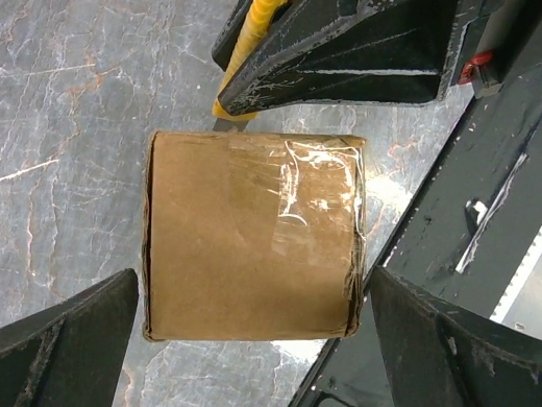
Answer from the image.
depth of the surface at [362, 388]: 373 millimetres
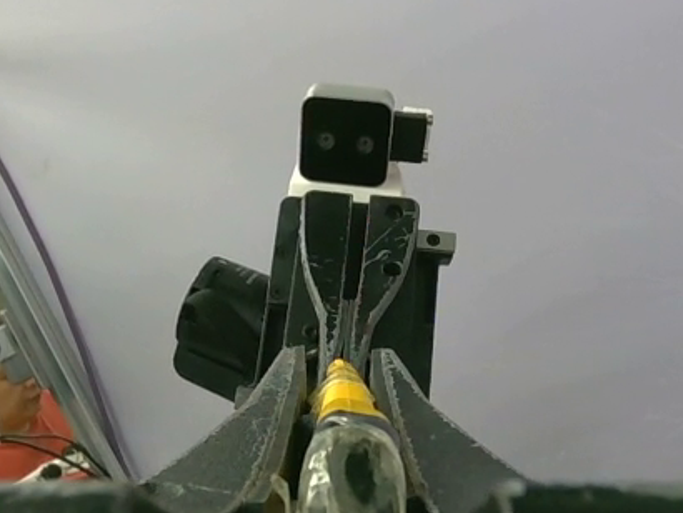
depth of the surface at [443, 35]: 623 millimetres
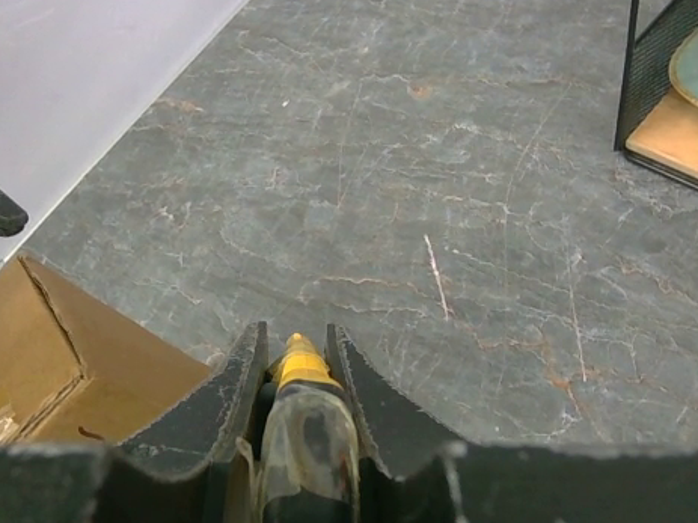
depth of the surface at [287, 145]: 513 millimetres
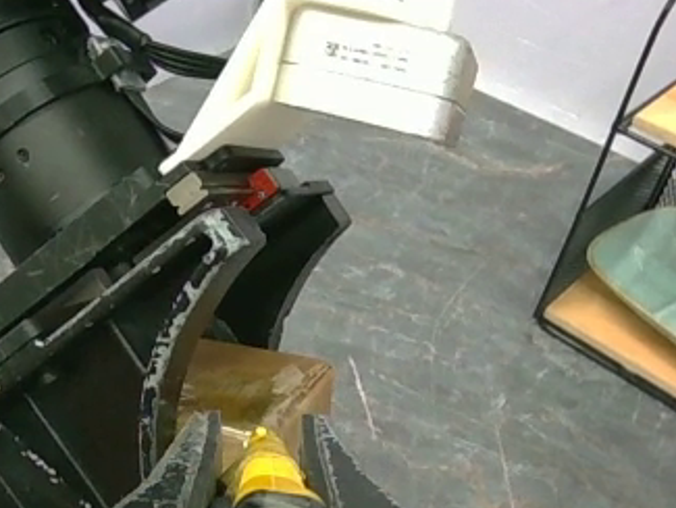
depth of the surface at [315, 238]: 259 millimetres
